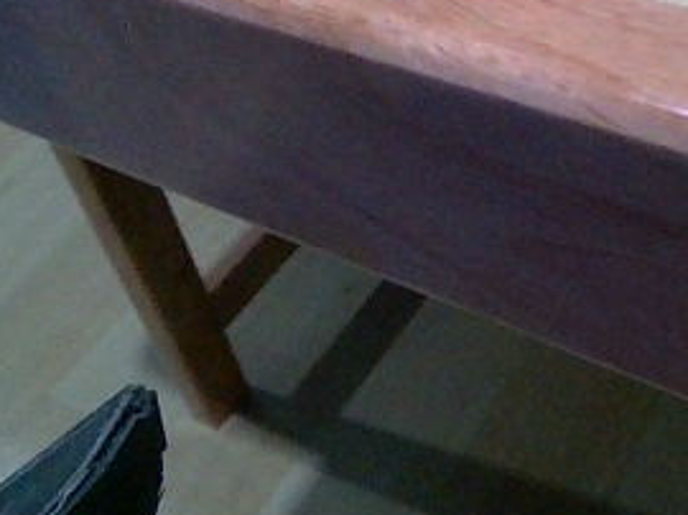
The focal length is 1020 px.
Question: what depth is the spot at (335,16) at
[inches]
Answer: Approximately 4.7 inches.

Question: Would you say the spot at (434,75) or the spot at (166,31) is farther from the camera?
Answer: The more distant is the spot at (166,31).

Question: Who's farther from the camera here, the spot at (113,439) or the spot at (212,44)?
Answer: The spot at (212,44) is deeper.

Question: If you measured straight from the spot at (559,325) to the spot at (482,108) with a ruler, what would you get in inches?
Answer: My estimate is 1.3 inches.

